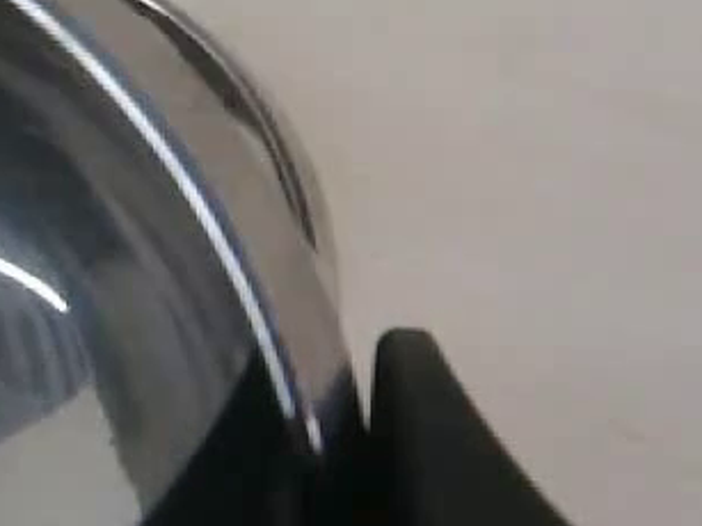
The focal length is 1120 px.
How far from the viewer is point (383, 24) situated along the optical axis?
26.6 centimetres

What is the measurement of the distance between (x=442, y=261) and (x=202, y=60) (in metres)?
0.077

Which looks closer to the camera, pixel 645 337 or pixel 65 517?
pixel 65 517

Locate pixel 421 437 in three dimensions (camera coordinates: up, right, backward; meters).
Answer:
(-0.014, 0.006, -0.095)

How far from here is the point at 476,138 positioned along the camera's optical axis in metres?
0.260

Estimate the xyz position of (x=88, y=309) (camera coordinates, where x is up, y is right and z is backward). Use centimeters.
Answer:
(-0.6, -3.5, -15.1)

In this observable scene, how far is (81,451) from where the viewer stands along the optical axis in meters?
0.153

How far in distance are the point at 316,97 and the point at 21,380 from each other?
134 mm

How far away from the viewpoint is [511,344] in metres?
0.258

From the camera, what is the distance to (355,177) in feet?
0.875

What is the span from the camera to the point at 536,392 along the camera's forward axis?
25.6cm

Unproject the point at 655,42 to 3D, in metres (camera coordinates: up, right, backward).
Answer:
(0.050, 0.069, -0.251)

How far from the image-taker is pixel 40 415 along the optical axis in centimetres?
15.2

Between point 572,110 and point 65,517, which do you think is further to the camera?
point 572,110

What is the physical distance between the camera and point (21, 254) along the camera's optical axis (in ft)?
0.495

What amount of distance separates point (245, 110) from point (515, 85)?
6.5 centimetres

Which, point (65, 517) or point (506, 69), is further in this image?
point (506, 69)

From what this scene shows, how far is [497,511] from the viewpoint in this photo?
0.280 feet

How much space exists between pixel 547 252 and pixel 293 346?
15.4 cm

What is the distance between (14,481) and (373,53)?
0.146 metres
